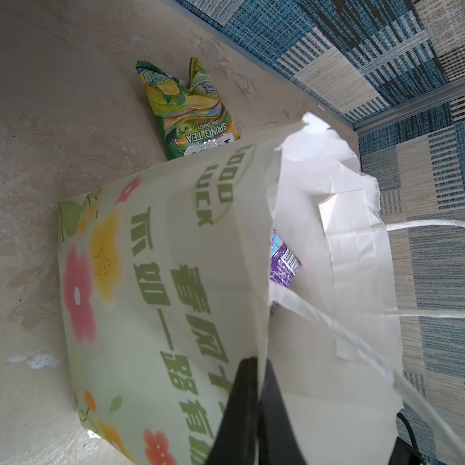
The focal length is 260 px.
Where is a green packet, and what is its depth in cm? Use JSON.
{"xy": [193, 118], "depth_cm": 36.1}
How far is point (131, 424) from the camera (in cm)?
15.8
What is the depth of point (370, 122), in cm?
83.9
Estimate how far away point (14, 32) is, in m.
0.266
